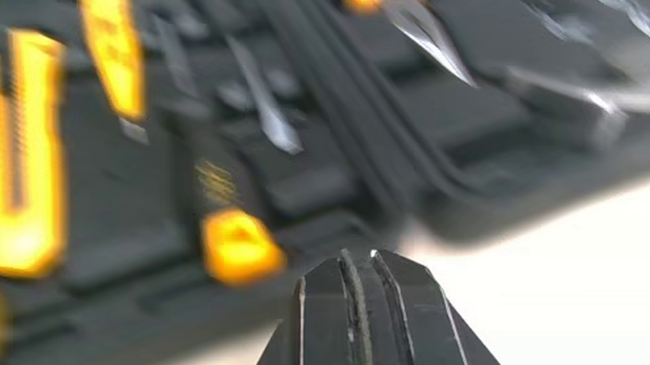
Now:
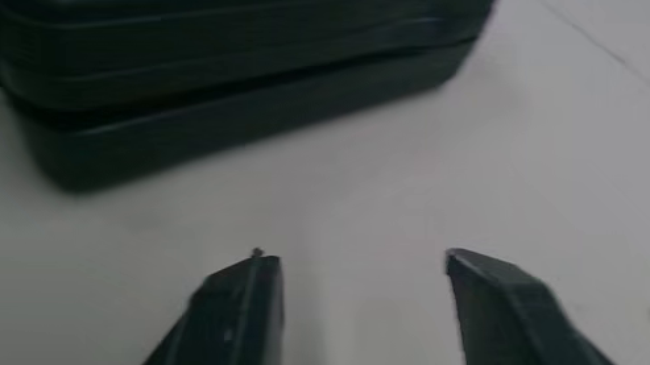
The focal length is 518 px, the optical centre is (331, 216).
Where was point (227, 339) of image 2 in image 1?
on the gripper
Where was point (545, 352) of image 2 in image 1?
on the gripper
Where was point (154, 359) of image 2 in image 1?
on the gripper
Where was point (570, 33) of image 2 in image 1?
out of view
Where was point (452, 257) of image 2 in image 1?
on the gripper
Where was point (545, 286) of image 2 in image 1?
on the gripper
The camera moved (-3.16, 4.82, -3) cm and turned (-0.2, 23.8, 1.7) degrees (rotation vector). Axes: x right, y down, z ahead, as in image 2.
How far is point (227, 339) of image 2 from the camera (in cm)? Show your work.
Same point in image 1: it moves with the camera, so can't triangulate
Depth ≈ 6.5 cm
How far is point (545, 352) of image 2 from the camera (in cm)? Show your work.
Same point in image 1: it moves with the camera, so can't triangulate
Depth ≈ 6.2 cm
